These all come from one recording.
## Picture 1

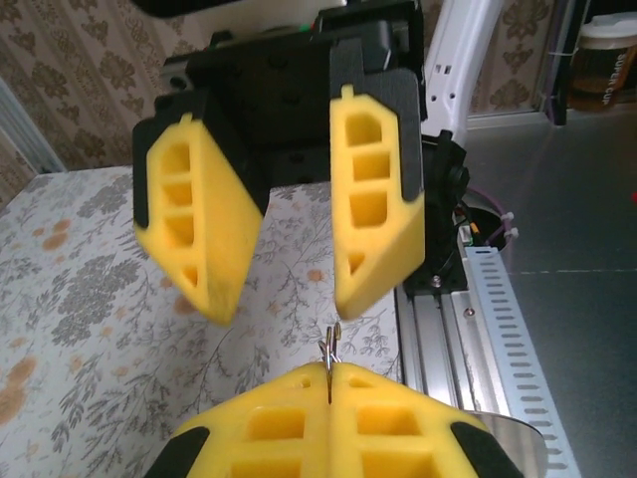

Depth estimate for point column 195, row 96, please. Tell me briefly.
Approximately 5.2 in.
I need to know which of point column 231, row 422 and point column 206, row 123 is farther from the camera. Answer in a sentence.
I think point column 206, row 123.
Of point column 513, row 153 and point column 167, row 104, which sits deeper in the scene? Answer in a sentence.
Point column 513, row 153, it's more distant.
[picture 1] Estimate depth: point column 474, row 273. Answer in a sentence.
It's roughly 18.0 in from the lens.
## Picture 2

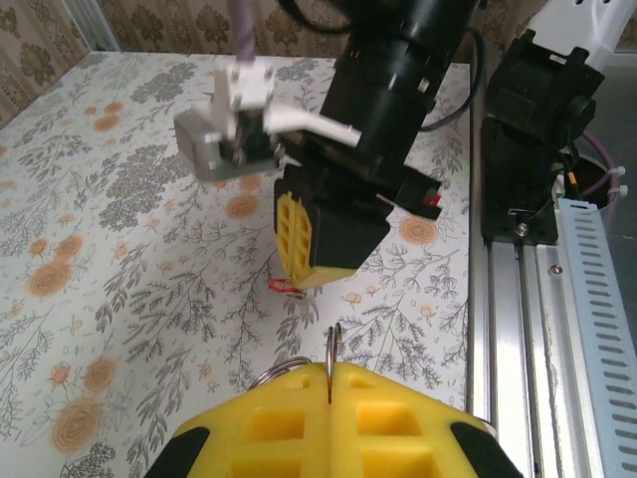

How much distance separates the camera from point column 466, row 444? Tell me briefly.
About 2.3 in from the camera.
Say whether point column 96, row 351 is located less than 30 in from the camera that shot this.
Yes.
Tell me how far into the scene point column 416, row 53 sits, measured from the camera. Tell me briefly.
Estimated at 7.7 in.
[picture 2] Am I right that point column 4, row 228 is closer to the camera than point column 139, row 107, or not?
Yes.
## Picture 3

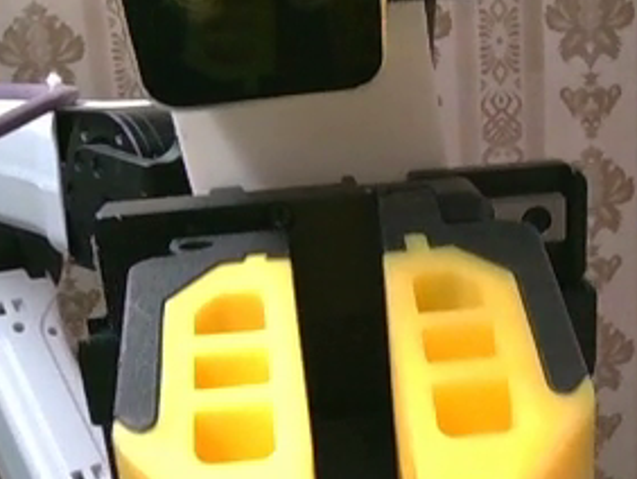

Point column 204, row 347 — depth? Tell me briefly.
Roughly 5.1 in.
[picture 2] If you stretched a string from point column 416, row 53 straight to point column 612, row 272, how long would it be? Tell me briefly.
~12.1 in
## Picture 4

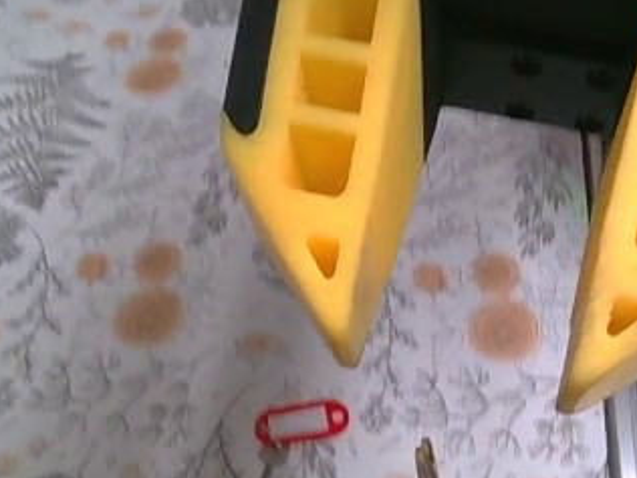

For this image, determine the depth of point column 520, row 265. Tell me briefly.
Approximately 17.9 in.
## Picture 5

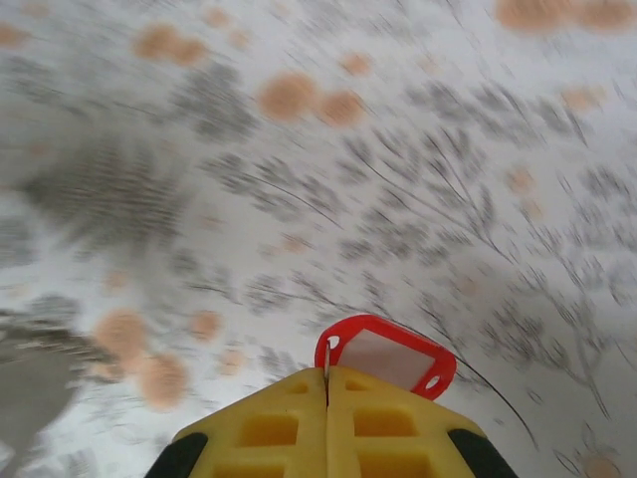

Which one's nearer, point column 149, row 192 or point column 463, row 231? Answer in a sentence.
It looks like point column 463, row 231 is nearer.
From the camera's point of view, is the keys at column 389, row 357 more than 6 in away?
No.
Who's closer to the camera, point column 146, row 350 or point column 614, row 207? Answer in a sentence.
The nearer one is point column 614, row 207.
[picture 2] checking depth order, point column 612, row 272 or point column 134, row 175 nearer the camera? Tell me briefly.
Point column 612, row 272.
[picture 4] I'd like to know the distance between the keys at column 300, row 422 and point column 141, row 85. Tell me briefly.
About 12.1 in apart.
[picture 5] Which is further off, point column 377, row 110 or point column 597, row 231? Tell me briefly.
Probably point column 377, row 110.
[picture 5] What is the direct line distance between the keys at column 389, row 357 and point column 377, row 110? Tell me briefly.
About 7.5 in, straight-line.
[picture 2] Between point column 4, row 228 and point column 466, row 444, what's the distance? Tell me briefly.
approx 22.9 in
